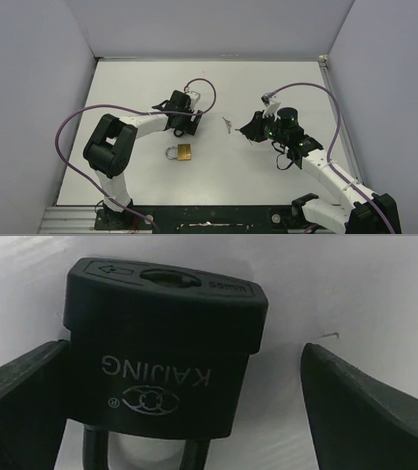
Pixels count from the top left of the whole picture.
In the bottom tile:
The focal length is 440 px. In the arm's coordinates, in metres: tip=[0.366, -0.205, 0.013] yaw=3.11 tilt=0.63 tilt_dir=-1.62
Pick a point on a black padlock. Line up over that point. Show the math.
Black padlock: at (165, 336)
Where the gripper would land: (187, 349)
Offset right in the image ≈ -0.005 m
Offset up in the image ≈ 0.015 m
Image right, in the arm's axes = (cos(yaw), sin(yaw)) = (cos(3.11), sin(3.11)) = (-1.000, 0.032)
Image up, in the arm's axes = (-sin(yaw), cos(yaw)) = (-0.032, -1.000)
Move = offset right × image right + offset up × image up = -0.005 × (-1.000, 0.032) + 0.015 × (-0.032, -1.000) = (0.005, -0.015) m
New position = tip + move = (0.366, -0.205) + (0.005, -0.015) = (0.371, -0.220) m
Distance to move = √(0.005² + (-0.015)²) = 0.016 m
Lined up already (within 0.02 m)? 0.016 < 0.02, so yes
